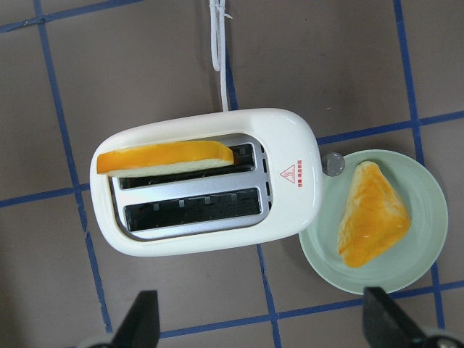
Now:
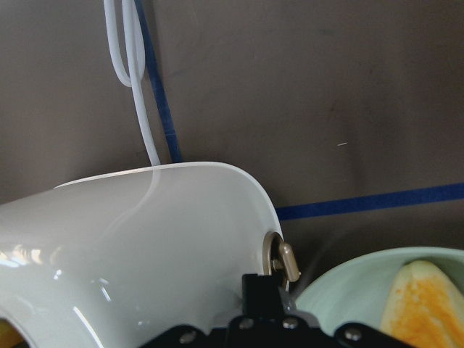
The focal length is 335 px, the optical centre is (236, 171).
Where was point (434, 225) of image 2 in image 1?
[369, 146]
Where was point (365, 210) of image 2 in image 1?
[338, 140]
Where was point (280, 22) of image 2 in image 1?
[301, 47]
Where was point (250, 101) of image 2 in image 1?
[283, 84]
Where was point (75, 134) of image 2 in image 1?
[162, 100]
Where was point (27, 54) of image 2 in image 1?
[130, 45]
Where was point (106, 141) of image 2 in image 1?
[187, 104]
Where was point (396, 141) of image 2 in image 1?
[353, 106]
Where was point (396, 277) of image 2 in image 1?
[355, 169]
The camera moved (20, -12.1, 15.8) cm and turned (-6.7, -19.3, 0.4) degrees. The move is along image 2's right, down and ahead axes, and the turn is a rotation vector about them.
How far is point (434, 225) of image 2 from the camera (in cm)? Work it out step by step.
In image 1: (369, 146)
Lens distortion: small
Without the rotation = (369, 146) rotated by (6.7, 19.3, -0.4) degrees = (531, 93)
Disparity in y = 93 − 225 = -132 px
Pixels from centre = 93 − 171 = -78 px
Depth = (focal length × move down − pixels from centre × move ahead) / disparity = (335 × (-12.1) − (-78) × 15.8) / (-132) = (-4053.5 − (-1232.4)) / (-132) = -2821.1 / (-132) = 21.4 cm
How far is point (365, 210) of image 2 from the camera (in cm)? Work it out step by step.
In image 1: (338, 140)
Lens distortion: small
Without the rotation = (338, 140) rotated by (6.7, 19.3, -0.4) degrees = (485, 88)
Disparity in y = 88 − 210 = -122 px
Pixels from centre = 88 − 171 = -83 px
Depth = (focal length × move down − pixels from centre × move ahead) / disparity = (335 × (-12.1) − (-83) × 15.8) / (-122) = (-4053.5 − (-1311.4)) / (-122) = -2742.1 / (-122) = 22.5 cm
